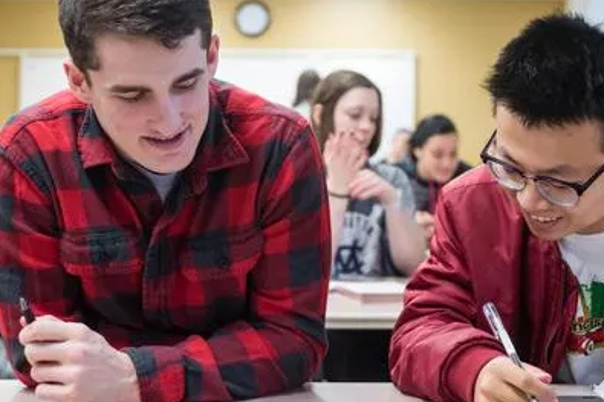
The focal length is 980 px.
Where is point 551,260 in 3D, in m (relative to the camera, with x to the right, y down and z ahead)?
(0.37, 0.09, 1.46)

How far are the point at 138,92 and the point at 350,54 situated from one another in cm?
815

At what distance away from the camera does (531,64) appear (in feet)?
4.43

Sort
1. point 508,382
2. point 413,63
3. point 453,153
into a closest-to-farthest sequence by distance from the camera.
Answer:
point 508,382 < point 453,153 < point 413,63

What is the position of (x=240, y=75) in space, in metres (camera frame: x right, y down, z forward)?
(-0.59, -1.21, 9.40)

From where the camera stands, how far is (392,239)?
2998mm

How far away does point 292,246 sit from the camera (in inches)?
57.4

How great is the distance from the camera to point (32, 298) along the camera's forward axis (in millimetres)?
1438

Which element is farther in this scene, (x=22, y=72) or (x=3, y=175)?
(x=22, y=72)

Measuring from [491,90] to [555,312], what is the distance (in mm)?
354

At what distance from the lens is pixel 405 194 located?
10.1 feet

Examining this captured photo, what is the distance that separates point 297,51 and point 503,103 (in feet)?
26.7

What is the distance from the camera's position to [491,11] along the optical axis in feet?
30.4

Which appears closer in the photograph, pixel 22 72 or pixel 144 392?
pixel 144 392

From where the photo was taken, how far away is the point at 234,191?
1451mm

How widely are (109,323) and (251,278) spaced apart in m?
0.22

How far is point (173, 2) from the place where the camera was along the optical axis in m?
1.31

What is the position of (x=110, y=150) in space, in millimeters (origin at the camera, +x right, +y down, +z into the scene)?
(-278, -74, 1433)

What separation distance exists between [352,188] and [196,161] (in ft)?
4.84

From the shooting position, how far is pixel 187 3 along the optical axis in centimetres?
133

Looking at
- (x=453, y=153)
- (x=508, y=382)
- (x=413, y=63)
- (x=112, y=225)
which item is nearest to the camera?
(x=508, y=382)

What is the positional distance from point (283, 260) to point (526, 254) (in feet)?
1.21

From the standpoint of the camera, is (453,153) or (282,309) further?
(453,153)
